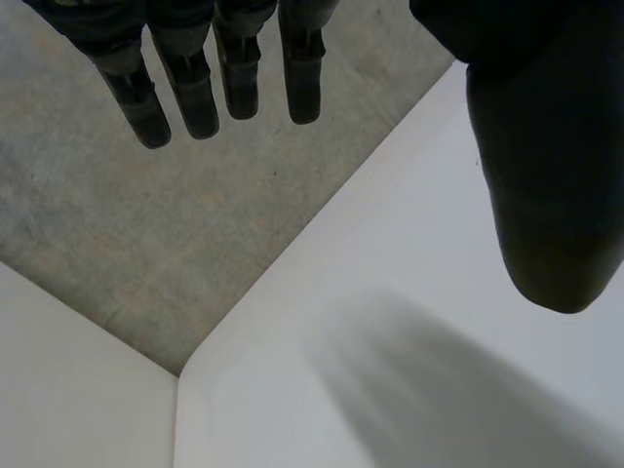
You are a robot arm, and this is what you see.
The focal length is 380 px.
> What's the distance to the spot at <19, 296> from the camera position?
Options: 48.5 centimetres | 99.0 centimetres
48.5 centimetres
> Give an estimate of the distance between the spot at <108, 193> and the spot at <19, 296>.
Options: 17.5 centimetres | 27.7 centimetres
17.5 centimetres
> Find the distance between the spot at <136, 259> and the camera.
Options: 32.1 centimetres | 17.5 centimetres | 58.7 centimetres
58.7 centimetres
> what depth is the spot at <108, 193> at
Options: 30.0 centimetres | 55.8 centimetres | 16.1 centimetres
55.8 centimetres
